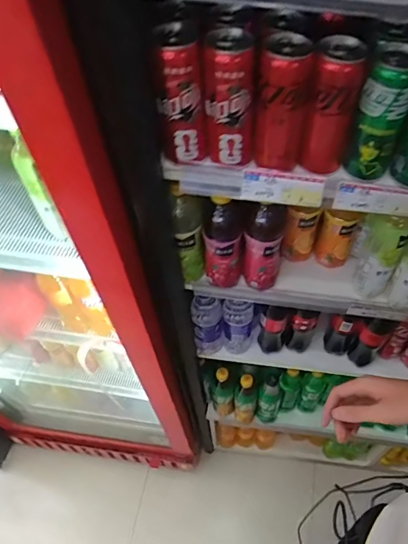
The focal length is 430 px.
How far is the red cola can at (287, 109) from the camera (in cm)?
50.9
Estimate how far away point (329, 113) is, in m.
0.482
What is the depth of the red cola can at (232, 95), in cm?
51.1
